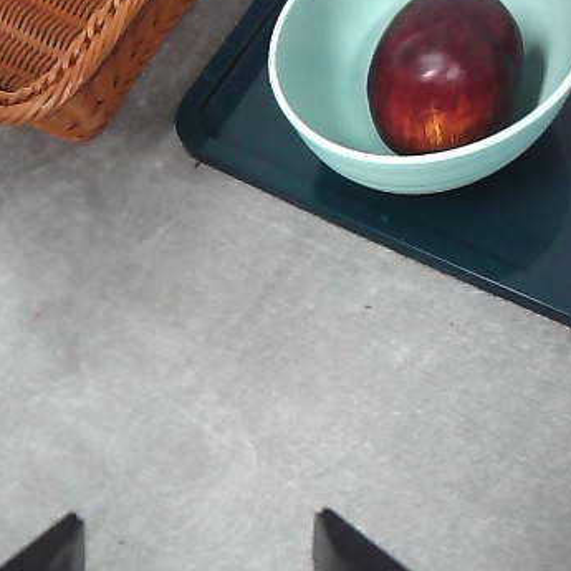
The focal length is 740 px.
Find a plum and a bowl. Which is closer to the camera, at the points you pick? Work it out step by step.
Plum: pixel (444, 70), depth ≈ 28.2 cm
Bowl: pixel (316, 101), depth ≈ 32.5 cm
Depths: 28.2 < 32.5
Closer to the camera: plum
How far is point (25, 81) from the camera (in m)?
0.416
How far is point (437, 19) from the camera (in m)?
0.287
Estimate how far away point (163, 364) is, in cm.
33.5
